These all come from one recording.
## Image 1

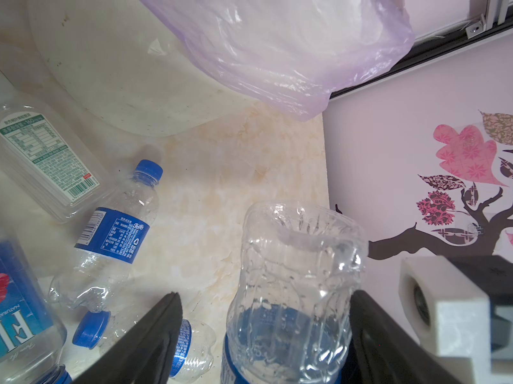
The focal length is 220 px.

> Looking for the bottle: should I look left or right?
Left
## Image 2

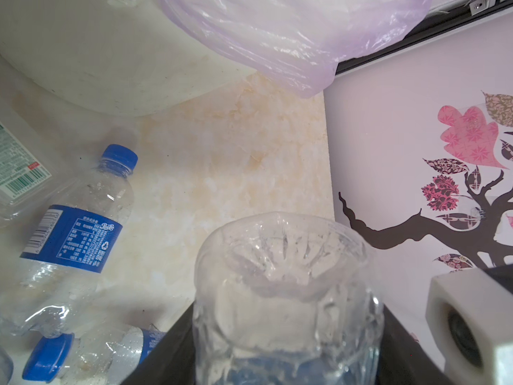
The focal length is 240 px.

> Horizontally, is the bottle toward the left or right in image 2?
Left
